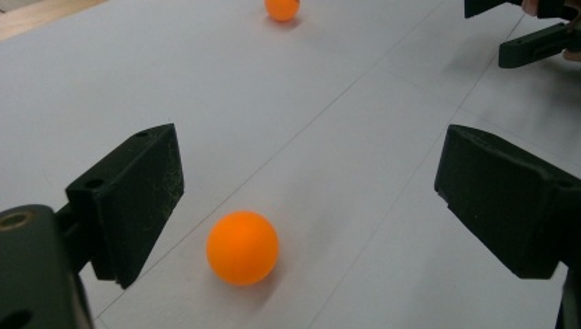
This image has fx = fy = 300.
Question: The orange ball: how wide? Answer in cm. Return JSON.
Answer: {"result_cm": 3.9}

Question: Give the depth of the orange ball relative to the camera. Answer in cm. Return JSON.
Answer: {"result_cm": 15.1}

